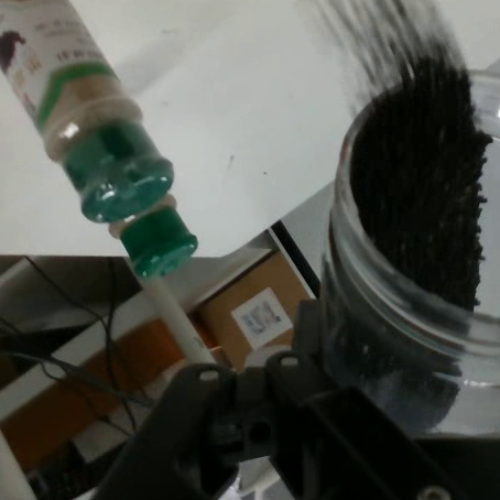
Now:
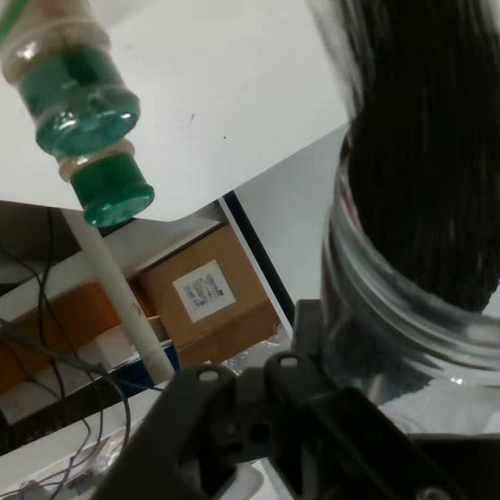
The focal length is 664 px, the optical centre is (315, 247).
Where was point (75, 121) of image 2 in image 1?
[115, 192]
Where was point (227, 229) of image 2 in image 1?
[278, 256]
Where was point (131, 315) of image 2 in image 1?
[193, 348]
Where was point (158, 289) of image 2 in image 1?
[217, 320]
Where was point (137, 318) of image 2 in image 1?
[199, 351]
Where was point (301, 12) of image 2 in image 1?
[324, 49]
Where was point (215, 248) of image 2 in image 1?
[268, 275]
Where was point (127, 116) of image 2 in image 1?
[163, 179]
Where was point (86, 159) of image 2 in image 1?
[133, 216]
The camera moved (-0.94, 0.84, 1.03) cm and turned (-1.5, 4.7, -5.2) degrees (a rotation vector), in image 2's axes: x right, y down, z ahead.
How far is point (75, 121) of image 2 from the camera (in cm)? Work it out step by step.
Match in image 1: (115, 192)
Lens distortion: small
With the camera's turn undone = (115, 192) rotated by (1.5, -4.7, 5.2) degrees = (60, 152)
Parallax in y = 152 - 121 = 31 px
Pixels from centre = 152 - 247 = -95 px
Depth = (focal length * move down - pixels from centre * move ahead) / parallax = (664 * 0.84 - (-95) * 1.03) / 31 = (557.76 - (-97.85)) / 31 = 655.61 / 31 = 21.1 cm
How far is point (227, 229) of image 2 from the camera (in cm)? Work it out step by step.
Match in image 1: (278, 256)
Lens distortion: small
With the camera's turn undone = (278, 256) rotated by (1.5, -4.7, 5.2) degrees = (223, 233)
Parallax in x = 223 - 227 = -4 px, too small to triangulate
Depth by eye ~ 131.6 cm
